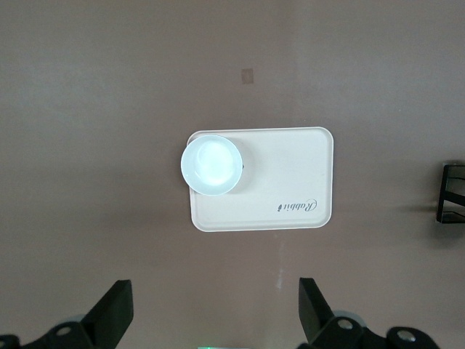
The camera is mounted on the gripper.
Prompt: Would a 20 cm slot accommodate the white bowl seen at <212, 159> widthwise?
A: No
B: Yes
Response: B

